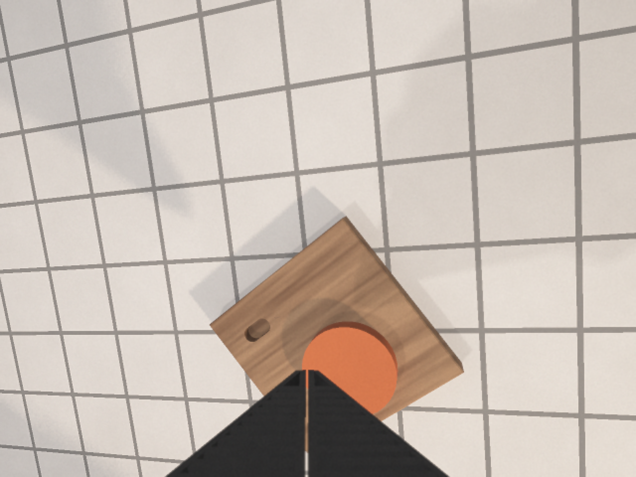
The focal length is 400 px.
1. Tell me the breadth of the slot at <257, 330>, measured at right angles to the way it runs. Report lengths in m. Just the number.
0.007
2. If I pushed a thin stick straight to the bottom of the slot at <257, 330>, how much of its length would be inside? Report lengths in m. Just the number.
0.004
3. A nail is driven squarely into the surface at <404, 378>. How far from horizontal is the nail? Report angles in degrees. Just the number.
90
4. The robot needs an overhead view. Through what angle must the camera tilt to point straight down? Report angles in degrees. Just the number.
17
